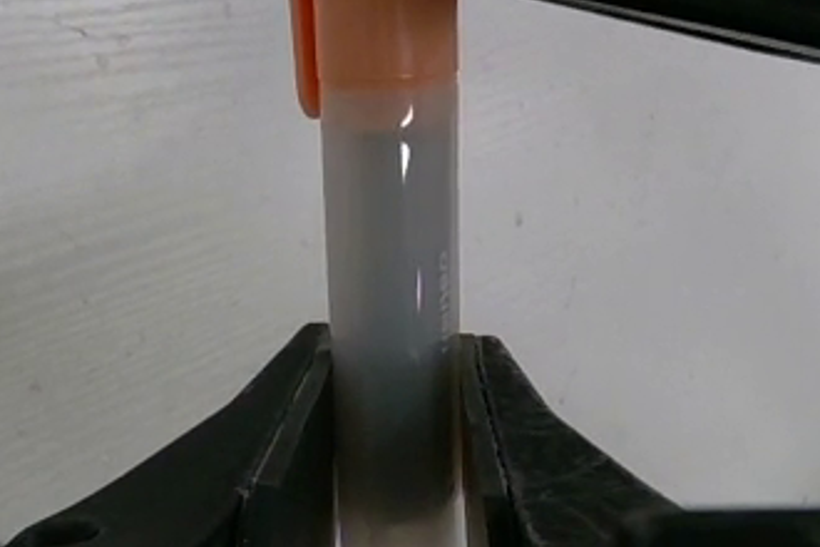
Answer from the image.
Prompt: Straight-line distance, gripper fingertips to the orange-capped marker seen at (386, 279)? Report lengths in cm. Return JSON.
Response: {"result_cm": 3.3}

